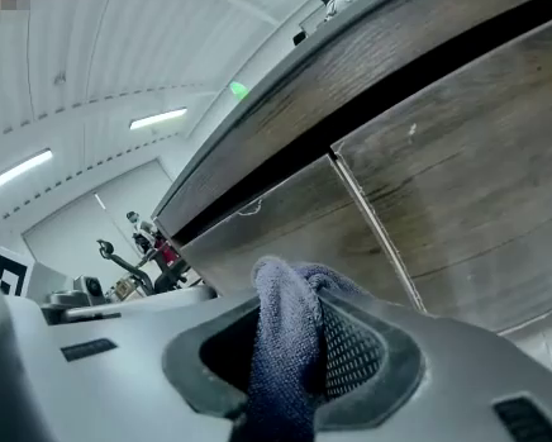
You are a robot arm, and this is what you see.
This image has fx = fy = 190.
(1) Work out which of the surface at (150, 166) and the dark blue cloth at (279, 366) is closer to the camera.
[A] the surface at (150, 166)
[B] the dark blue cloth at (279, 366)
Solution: B
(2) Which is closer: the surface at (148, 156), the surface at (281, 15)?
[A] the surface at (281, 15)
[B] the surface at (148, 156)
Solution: A
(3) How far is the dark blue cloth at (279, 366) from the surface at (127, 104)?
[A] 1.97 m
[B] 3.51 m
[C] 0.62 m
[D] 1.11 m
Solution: B
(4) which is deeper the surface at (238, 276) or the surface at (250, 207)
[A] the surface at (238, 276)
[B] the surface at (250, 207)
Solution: A
